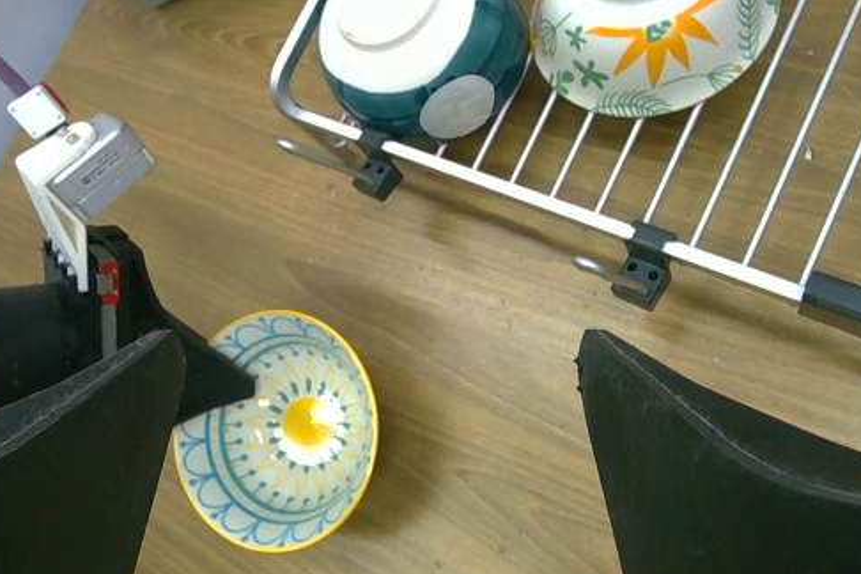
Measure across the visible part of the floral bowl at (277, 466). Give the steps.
Real size ≈ 12.1 cm
Edges: (234, 543), (326, 326)
Size in the image = √((326 - 234)² + (543 - 326)²) = 236 px
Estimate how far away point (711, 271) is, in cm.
29.0
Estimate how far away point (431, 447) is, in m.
0.384
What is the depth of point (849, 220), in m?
0.328
